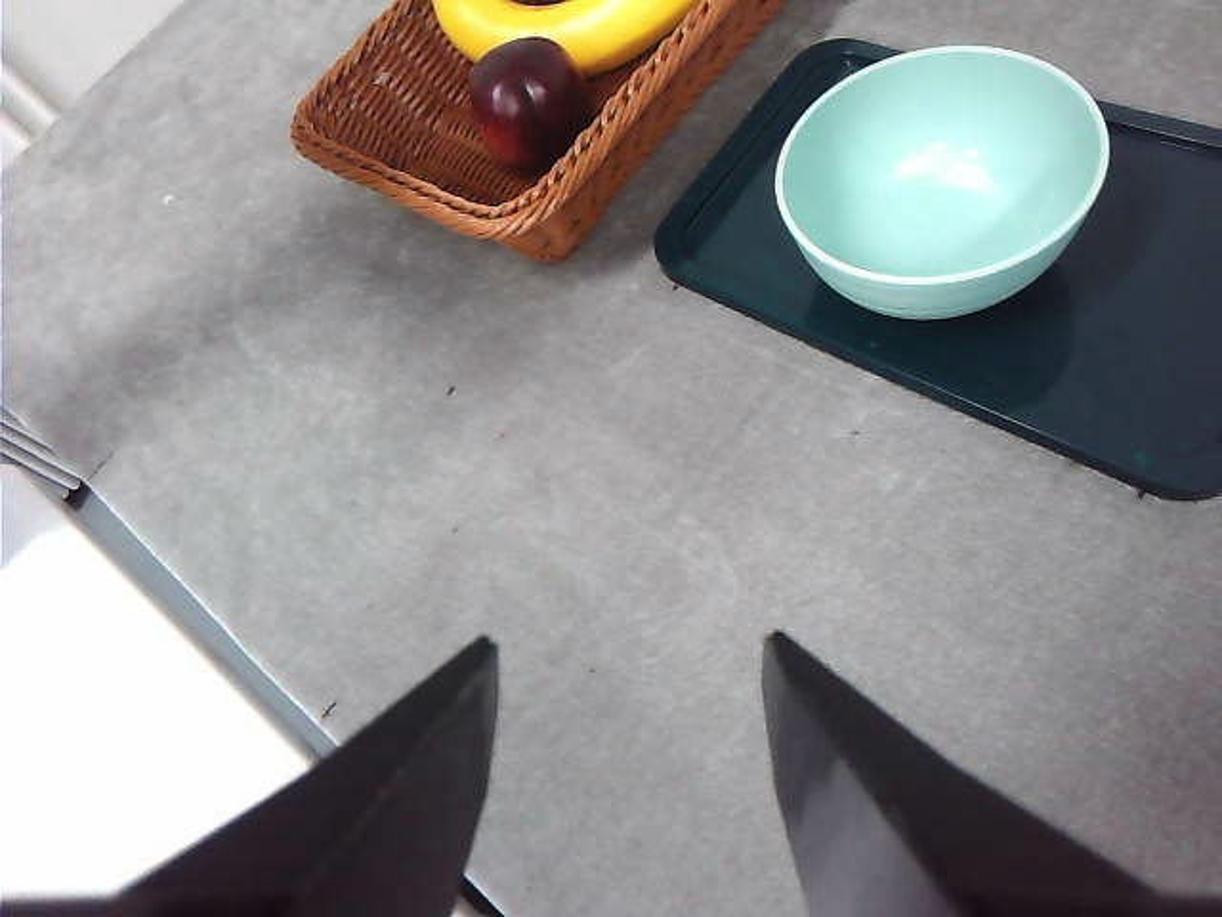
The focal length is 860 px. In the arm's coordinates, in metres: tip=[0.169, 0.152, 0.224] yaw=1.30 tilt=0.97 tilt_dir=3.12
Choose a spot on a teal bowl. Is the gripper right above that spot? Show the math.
Teal bowl: pixel (940, 176)
Going straight down, the gripper lands at: (829, 854)
Offset right in the image ≈ 0.085 m
Offset up in the image ≈ 0.271 m
Image right, in the arm's axes = (cos(yaw), sin(yaw)) = (cos(1.30), sin(1.30)) = (0.267, 0.964)
Image up, in the arm's axes = (-sin(yaw), cos(yaw)) = (-0.964, 0.267)
Move = offset right × image right + offset up × image up = 0.085 × (0.267, 0.964) + 0.271 × (-0.964, 0.267) = (-0.239, 0.154) m
Target = tip + move = (0.169, 0.152) + (-0.239, 0.154) = (-0.070, 0.306) m
Length of the move = √((-0.239)² + 0.154²) = 0.284 m
Lined up (within 0.02 m)? 0.284 ≥ 0.02, so no
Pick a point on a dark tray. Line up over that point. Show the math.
Dark tray: pixel (1096, 363)
Going straight down, the gripper lands at: (829, 854)
Offset right in the image ≈ 0.123 m
Offset up in the image ≈ 0.168 m
Image right, in the arm's axes = (cos(yaw), sin(yaw)) = (cos(1.30), sin(1.30)) = (0.267, 0.964)
Image up, in the arm's axes = (-sin(yaw), cos(yaw)) = (-0.964, 0.267)
Move = offset right × image right + offset up × image up = 0.123 × (0.267, 0.964) + 0.168 × (-0.964, 0.267) = (-0.129, 0.163) m
Target = tip + move = (0.169, 0.152) + (-0.129, 0.163) = (0.040, 0.315) m
Length of the move = √((-0.129)² + 0.163²) = 0.208 m
Lined up to begin with (within 0.02 m)? 0.208 ≥ 0.02, so no
